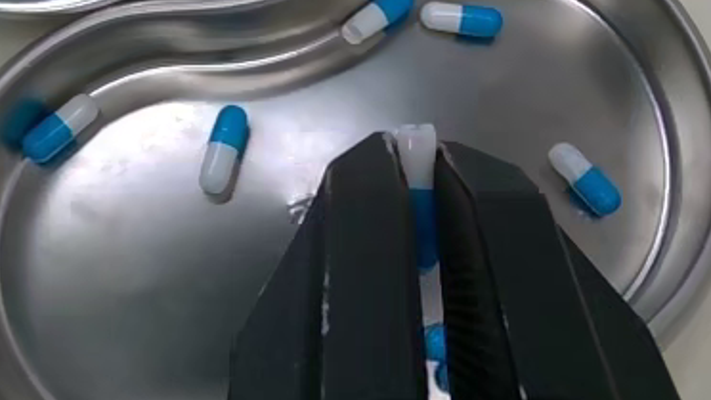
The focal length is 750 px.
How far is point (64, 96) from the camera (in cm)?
17.4
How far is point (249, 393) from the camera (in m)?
0.062
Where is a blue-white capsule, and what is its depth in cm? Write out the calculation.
Location: (442, 16)
Opposite edges: (421, 16), (500, 24)
Size in pixels = √((500 − 421)² + (24 − 16)²) = 79 px
Real size ≈ 2.1 cm
Depth = focal length × real size ÷ size in pixels = 750 × 2.1 ÷ 79 = 19.9 cm
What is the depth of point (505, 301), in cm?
6.6
